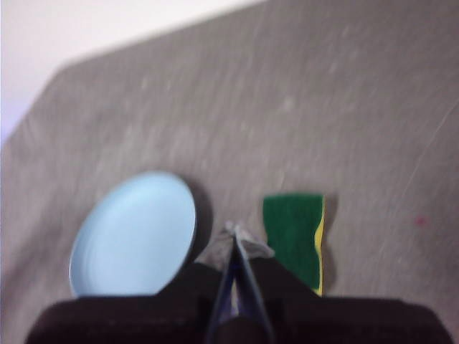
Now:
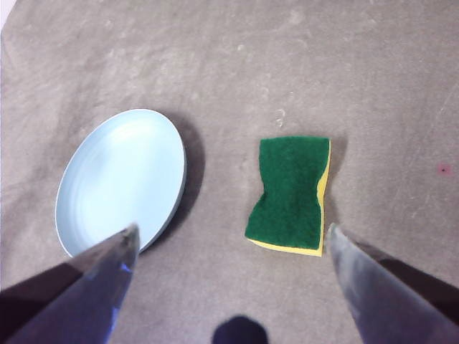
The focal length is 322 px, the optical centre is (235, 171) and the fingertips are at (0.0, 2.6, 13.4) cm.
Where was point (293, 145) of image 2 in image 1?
[292, 202]
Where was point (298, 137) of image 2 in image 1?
[296, 196]
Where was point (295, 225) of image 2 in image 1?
[297, 269]
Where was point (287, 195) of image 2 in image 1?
[288, 244]
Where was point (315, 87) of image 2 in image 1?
[308, 156]
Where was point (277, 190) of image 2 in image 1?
[280, 240]
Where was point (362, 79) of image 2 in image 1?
[346, 150]
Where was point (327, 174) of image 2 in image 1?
[322, 226]
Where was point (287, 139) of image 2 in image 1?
[286, 197]
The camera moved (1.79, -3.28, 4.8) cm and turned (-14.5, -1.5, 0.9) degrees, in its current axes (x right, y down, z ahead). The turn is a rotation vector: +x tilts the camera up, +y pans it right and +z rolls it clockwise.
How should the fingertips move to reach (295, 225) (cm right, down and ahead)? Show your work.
Same point in image 1: (297, 269)
Lens distortion: small
With the camera's turn undone = (297, 269) rotated by (14.5, 1.5, -0.9) degrees = (304, 184)
Shift in y = 184 - 225 = -41 px
Pixels from centre = 184 - 171 = 13 px
Depth = (focal length × move down - pixels from centre × move ahead) / shift = (322 × (-3.28) - 13 × 4.8) / (-41) = (-1056.16 - 62.4) / (-41) = -1118.56 / (-41) = 27.3 cm
Right of the camera = (x - centre x) × depth / focal length = (295 - 235) × 27.3 / 322 = 5.1 cm
Down from the camera = (y - centre y) × depth / focal length = (225 - 171) × 27.3 / 322 = 4.6 cm
Offset = (right, down, depth) - fingertips = (5.1, 4.6, 27.3) - (0.0, 2.6, 13.4) = (5.1, 2.0, 13.9) cm
Is that point where the fingertips would close? no
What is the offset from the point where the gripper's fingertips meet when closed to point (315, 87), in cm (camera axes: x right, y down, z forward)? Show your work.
Same point in image 1: (308, 156)
Lens distortion: small
With the camera's turn undone = (308, 156) rotated by (14.5, 1.5, -0.9) degrees = (320, 70)
Shift in y = 70 - 87 = -17 px
Pixels from centre = 70 - 171 = -101 px
Depth = (focal length × move down - pixels from centre × move ahead) / shift = (322 × (-3.28) - (-101) × 4.8) / (-17) = (-1056.16 - (-484.8)) / (-17) = -571.36 / (-17) = 33.6 cm
Right of the camera ≈ 8.3 cm
Down from the camera ≈ -8.6 cm
Offset = (right, down, depth) - fingertips = (8.3, -8.6, 33.6) - (0.0, 2.6, 13.4) = (8.3, -11.2, 20.2) cm
Is that point where the fingertips would close? no
